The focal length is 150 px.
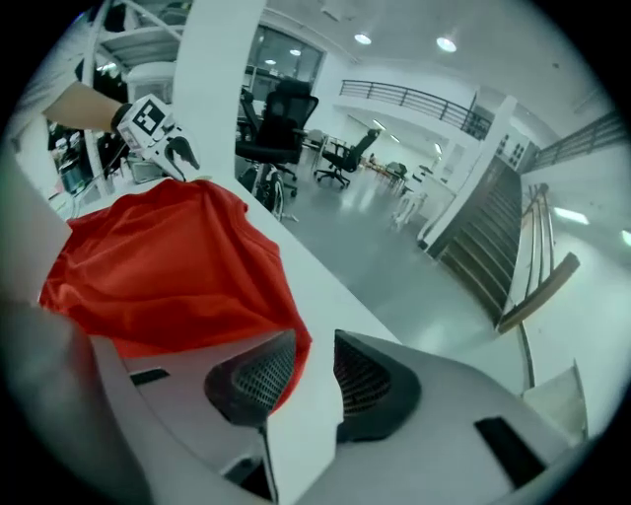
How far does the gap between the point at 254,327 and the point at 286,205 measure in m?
1.400

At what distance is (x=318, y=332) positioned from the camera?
0.168 meters

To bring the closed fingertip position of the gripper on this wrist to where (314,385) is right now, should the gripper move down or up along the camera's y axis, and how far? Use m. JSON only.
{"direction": "down", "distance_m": 0.079}

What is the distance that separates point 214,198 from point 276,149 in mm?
1064

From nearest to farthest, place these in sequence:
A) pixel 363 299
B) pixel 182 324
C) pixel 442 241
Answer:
1. pixel 182 324
2. pixel 363 299
3. pixel 442 241

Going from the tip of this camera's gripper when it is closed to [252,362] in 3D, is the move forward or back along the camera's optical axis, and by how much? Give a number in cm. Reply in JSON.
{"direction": "back", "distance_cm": 4.5}

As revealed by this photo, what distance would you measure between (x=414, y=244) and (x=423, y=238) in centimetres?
14.1

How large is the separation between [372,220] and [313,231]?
0.931 m

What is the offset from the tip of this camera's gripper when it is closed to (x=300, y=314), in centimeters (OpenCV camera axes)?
(-1.2, 1.8, 7.2)

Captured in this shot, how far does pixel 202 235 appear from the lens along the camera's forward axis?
204mm

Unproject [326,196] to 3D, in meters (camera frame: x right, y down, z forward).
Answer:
(0.149, -0.794, 1.874)

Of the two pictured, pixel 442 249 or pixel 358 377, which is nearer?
pixel 358 377

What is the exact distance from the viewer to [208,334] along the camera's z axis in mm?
123

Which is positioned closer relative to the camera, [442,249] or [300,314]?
[300,314]

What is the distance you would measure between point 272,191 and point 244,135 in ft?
3.207

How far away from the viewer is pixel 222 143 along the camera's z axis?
462 mm

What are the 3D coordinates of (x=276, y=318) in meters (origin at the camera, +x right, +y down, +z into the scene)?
(-0.043, 0.068, 0.156)

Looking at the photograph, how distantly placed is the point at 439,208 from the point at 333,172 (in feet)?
5.492

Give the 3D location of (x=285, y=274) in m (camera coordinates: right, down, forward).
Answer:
(-0.044, 0.026, 0.214)

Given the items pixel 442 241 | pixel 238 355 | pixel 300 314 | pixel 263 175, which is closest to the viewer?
pixel 238 355

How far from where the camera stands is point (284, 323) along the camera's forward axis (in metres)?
0.155

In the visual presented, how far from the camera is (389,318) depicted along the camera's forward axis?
86.9cm

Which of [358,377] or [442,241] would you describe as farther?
[442,241]

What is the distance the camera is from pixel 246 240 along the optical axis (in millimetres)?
207

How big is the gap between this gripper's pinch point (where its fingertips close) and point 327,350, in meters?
0.076

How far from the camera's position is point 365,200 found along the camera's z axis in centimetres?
223.4

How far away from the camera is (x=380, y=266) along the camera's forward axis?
46.62 inches
